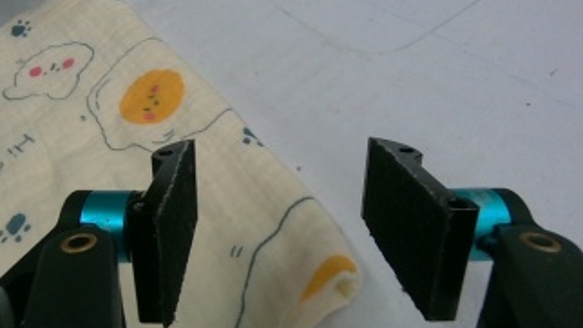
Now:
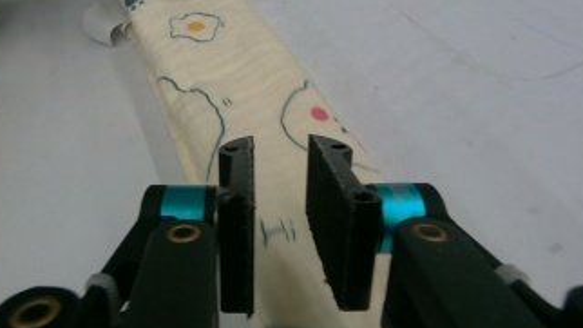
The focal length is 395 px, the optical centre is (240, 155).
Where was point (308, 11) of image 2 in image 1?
[195, 13]
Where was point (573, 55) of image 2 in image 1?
[417, 30]
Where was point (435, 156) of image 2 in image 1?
[308, 126]
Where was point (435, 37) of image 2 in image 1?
[306, 25]
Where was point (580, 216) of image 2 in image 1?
[428, 160]
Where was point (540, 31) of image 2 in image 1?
[392, 13]
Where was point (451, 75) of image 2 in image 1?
[321, 55]
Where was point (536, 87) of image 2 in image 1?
[390, 58]
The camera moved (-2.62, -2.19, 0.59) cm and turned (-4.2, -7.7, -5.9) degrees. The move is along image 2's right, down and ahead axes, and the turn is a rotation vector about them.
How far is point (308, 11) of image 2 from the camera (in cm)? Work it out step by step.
Match in image 1: (195, 13)
Lens distortion: small
Corrected for the turn = (195, 13) rotated by (4.2, 7.7, 5.9) degrees = (264, -21)
Shift in x = 264 - 308 = -44 px
Pixels from centre = 264 - 240 = 24 px
Depth = (focal length * move right - pixels from centre * move ahead) / shift = (395 * (-2.62) - 24 * 0.59) / (-44) = (-1034.9 - 14.16) / (-44) = -1049.06 / (-44) = 23.8 cm
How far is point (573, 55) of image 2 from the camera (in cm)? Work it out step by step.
Match in image 1: (417, 30)
Lens distortion: small
Corrected for the turn = (417, 30) rotated by (4.2, 7.7, 5.9) degrees = (506, 10)
Shift in x = 506 - 573 = -67 px
Pixels from centre = 506 - 240 = 266 px
Depth = (focal length * move right - pixels from centre * move ahead) / shift = (395 * (-2.62) - 266 * 0.59) / (-67) = (-1034.9 - 156.94) / (-67) = -1191.84 / (-67) = 17.8 cm
